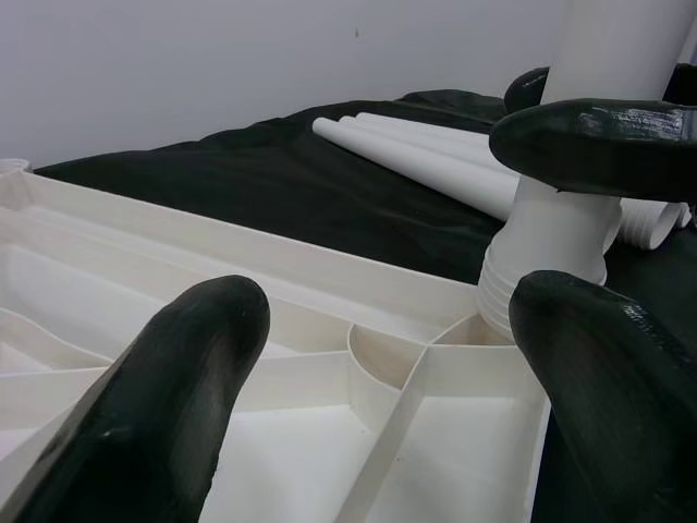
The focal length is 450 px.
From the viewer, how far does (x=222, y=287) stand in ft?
0.29

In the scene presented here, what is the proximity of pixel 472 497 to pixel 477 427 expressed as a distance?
3.2 centimetres

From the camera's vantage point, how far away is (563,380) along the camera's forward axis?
8.2 cm

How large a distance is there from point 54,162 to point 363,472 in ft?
1.46

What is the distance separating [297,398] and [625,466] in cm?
16.2

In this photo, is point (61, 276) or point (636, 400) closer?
point (636, 400)

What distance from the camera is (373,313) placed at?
276 millimetres

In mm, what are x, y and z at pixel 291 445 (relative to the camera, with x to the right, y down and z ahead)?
(-25, 81, 192)

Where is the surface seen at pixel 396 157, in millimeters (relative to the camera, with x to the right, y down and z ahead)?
(49, -105, 458)

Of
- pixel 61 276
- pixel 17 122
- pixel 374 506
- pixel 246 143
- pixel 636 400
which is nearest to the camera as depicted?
pixel 636 400

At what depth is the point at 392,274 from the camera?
267mm

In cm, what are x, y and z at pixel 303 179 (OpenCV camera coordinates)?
(-4.9, -8.5, 46.7)

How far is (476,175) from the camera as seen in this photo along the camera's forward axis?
0.39m

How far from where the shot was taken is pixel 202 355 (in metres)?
0.07

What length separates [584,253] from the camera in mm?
186

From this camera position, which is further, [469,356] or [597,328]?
[469,356]

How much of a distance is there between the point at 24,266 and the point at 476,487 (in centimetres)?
33.6

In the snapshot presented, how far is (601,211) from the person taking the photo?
0.18m

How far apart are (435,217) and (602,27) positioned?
242 mm

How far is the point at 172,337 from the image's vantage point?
68mm

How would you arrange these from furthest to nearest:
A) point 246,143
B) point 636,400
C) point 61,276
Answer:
point 246,143 → point 61,276 → point 636,400

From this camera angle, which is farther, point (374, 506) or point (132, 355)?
point (374, 506)

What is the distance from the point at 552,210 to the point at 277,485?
0.518 ft
